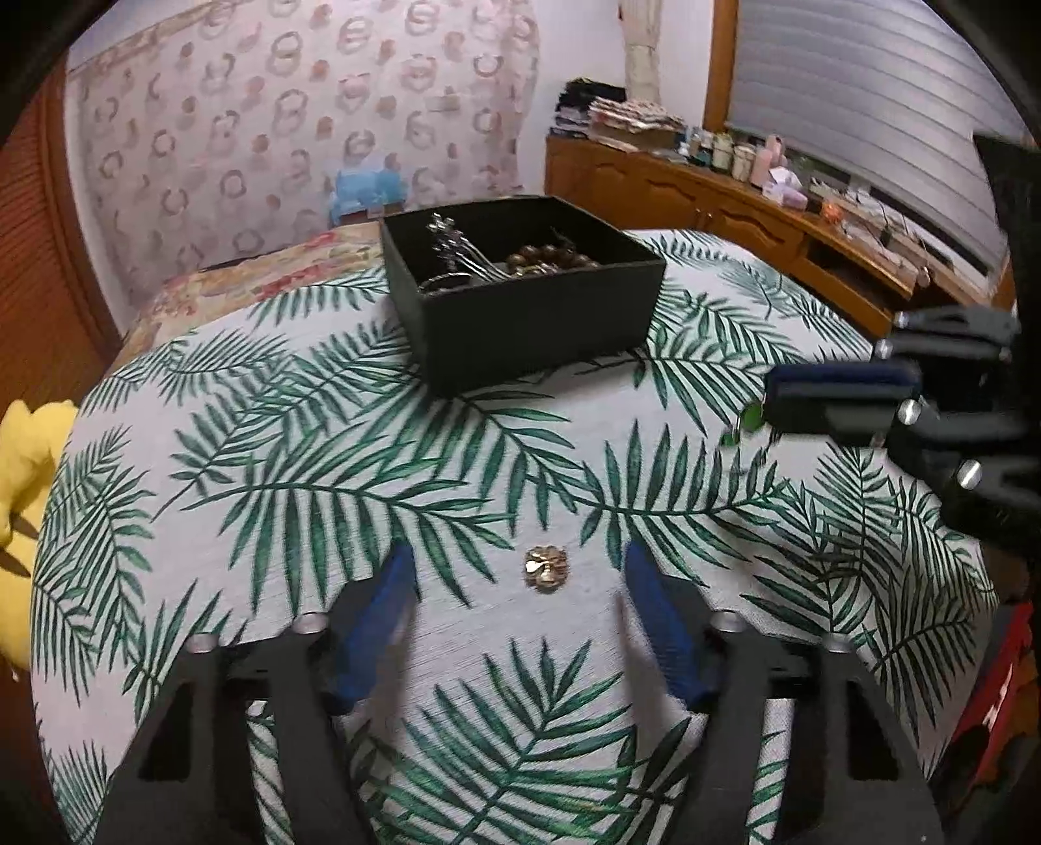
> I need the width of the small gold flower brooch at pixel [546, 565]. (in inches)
0.6 in
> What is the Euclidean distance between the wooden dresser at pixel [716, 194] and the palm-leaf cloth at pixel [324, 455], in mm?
Approximately 1478 mm.
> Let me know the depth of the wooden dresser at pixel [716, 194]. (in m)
I'd estimate 1.074 m.
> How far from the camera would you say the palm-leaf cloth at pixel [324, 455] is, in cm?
16.3 cm from the camera.
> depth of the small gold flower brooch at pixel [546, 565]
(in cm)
13.3 cm or so.
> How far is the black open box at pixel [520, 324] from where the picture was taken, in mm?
Around 174 mm.
